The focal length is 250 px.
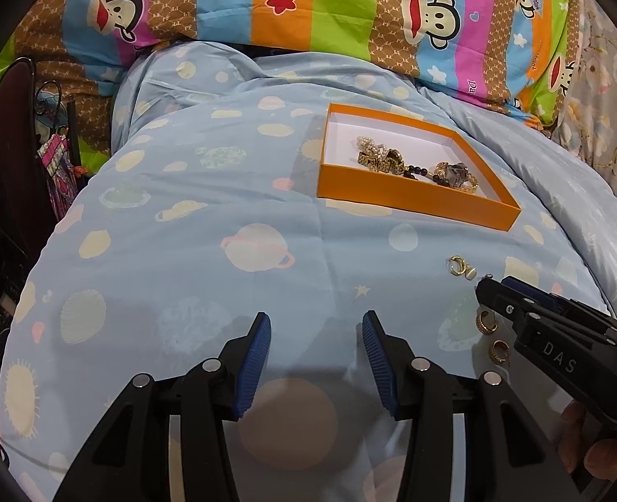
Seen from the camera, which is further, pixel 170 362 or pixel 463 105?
pixel 463 105

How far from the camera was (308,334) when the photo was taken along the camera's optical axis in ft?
0.42

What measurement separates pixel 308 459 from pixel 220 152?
0.28 m

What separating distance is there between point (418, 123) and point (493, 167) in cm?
14.4

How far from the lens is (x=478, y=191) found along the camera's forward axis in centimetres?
24.8

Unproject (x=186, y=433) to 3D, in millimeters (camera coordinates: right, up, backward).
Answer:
(-32, -47, -47)

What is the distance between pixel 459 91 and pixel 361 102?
434 millimetres

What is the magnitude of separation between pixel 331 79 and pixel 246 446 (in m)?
0.55

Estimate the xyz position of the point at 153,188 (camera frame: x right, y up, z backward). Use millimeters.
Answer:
(-152, 61, -206)

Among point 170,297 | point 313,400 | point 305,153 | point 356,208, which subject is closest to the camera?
point 313,400

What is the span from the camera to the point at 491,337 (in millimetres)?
126

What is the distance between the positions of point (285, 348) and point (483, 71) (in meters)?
0.90

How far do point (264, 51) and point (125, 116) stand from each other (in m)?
0.36

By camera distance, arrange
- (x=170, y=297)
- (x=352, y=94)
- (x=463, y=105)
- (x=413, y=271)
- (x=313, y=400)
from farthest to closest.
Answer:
1. (x=463, y=105)
2. (x=352, y=94)
3. (x=413, y=271)
4. (x=170, y=297)
5. (x=313, y=400)

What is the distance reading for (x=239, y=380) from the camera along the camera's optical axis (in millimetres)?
73

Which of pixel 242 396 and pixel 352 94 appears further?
pixel 352 94

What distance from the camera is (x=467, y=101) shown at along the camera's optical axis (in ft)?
1.79

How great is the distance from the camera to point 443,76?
491mm

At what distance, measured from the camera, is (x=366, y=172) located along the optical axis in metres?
0.18

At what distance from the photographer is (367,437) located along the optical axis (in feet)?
0.30

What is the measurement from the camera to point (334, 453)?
0.283 feet

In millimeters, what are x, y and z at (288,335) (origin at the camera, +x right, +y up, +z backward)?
(-11, -45, -127)
